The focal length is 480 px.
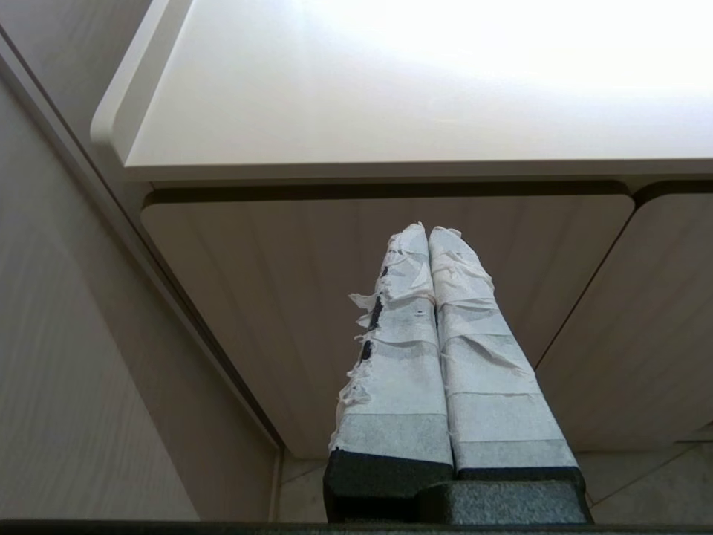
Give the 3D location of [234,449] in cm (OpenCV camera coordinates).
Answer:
(-20.6, 30.7, 82.8)

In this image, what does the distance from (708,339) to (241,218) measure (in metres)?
0.603

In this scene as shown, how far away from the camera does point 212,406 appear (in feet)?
2.390

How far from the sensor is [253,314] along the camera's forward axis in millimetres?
554

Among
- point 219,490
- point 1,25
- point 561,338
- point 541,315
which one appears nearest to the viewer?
point 1,25

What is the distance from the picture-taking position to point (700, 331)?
0.582 metres

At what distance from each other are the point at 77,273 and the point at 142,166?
125 millimetres

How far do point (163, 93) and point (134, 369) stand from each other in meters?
0.278

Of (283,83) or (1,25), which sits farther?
(283,83)

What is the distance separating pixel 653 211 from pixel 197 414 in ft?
1.965

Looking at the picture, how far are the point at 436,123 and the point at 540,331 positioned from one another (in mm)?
317

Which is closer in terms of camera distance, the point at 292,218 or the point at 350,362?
the point at 292,218

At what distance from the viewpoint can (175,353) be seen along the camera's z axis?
0.607 m

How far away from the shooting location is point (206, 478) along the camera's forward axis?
701mm

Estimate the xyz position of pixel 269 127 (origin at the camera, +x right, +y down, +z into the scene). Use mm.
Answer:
(-69, -112, 393)

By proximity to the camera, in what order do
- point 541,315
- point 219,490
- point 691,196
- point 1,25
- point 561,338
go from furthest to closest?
point 219,490 > point 561,338 > point 541,315 > point 691,196 > point 1,25

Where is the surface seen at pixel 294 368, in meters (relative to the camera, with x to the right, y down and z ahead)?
(-0.086, 0.141, 0.678)

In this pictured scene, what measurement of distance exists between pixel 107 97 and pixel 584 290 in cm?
47.5

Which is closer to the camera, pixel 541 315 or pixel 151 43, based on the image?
pixel 151 43

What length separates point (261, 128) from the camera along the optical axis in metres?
0.393

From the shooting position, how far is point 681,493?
3.437 ft

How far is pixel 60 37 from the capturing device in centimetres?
40.5

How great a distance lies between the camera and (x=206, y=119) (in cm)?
40.1
